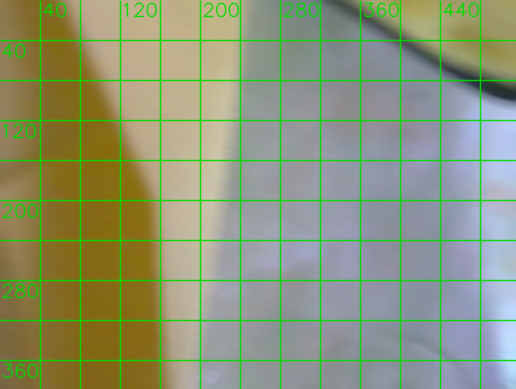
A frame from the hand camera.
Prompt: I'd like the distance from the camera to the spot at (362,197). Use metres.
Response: 0.142 metres.

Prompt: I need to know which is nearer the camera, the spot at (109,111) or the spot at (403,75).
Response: The spot at (109,111).

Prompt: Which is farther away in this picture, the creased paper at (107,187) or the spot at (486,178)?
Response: The spot at (486,178).

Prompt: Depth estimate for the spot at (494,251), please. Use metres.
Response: 0.243 metres.

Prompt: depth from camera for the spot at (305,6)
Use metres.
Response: 0.109 metres.

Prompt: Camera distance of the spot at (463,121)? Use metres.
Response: 0.186 metres.

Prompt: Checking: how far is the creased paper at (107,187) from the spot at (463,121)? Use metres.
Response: 0.129 metres.

